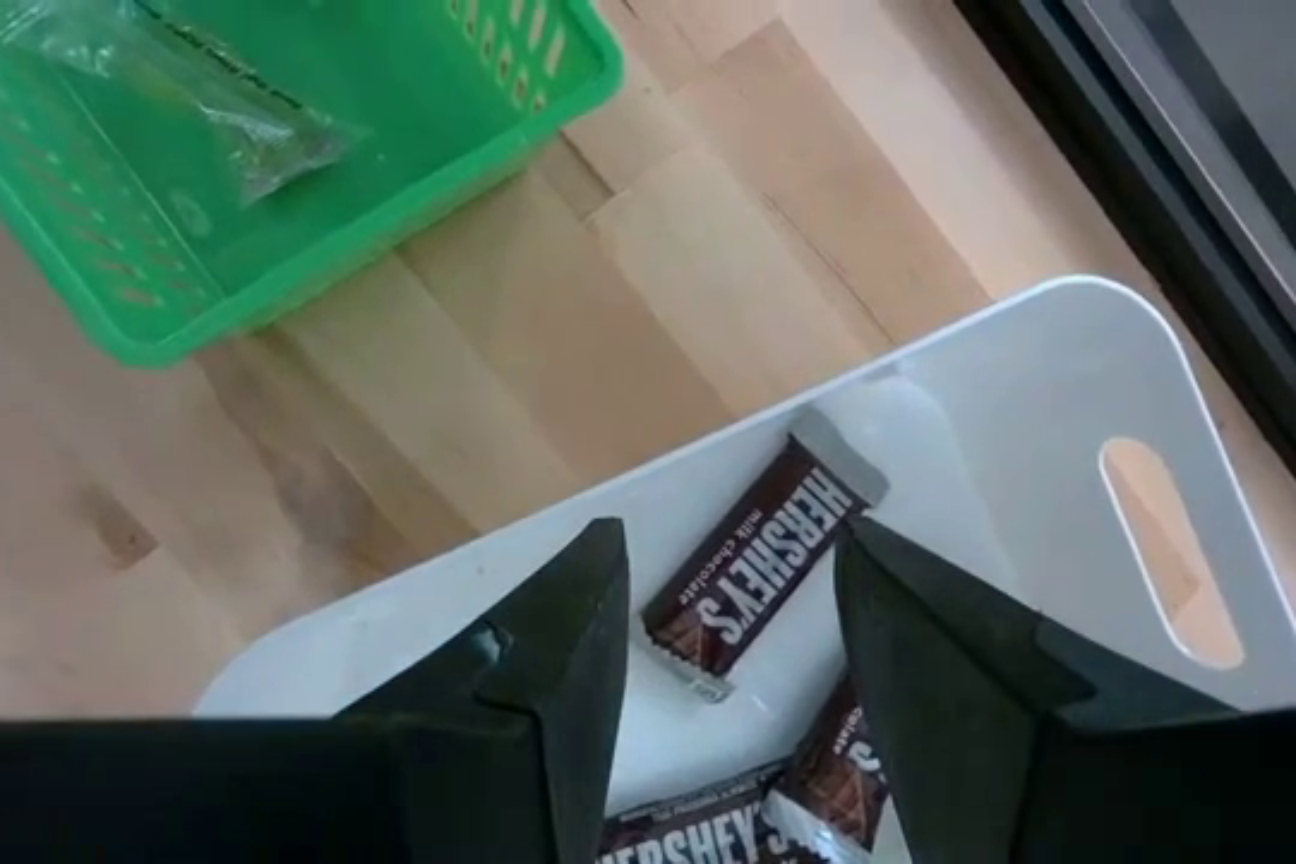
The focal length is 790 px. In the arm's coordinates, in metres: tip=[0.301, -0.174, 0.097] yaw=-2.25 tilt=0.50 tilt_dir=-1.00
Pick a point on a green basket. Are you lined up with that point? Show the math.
Green basket: at (459, 75)
Spot straight below the gripper: (655, 539)
Gap right in the image: about -0.054 m
Gap up in the image: about 0.120 m
Image right, in the arm's axes = (cos(yaw), sin(yaw)) = (cos(-2.25), sin(-2.25)) = (-0.628, -0.778)
Image up, in the arm's axes = (-sin(yaw), cos(yaw)) = (0.778, -0.628)
Move = gap right * image right + gap up * image up = -0.054 * (-0.628, -0.778) + 0.120 * (0.778, -0.628) = (0.127, -0.033) m
Goal = tip + move = (0.301, -0.174) + (0.127, -0.033) = (0.428, -0.207) m
Length of the move = sqrt(0.127^2 + (-0.033)^2) = 0.131 m
Lined up (within 0.02 m)? 0.131 >= 0.02, so no
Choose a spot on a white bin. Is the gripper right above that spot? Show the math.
White bin: at (982, 411)
Spot straight below the gripper: (655, 539)
Gap right in the image: about 0.088 m
Gap up in the image: about 0.034 m
Image right, in the arm's axes = (cos(yaw), sin(yaw)) = (cos(-2.25), sin(-2.25)) = (-0.628, -0.778)
Image up, in the arm's axes = (-sin(yaw), cos(yaw)) = (0.778, -0.628)
Move = gap right * image right + gap up * image up = 0.088 * (-0.628, -0.778) + 0.034 * (0.778, -0.628) = (-0.029, -0.090) m
Goal = tip + move = (0.301, -0.174) + (-0.029, -0.090) = (0.272, -0.264) m
Length of the move = sqrt((-0.029)^2 + (-0.090)^2) = 0.095 m
Lined up (within 0.02 m)? 0.095 >= 0.02, so no
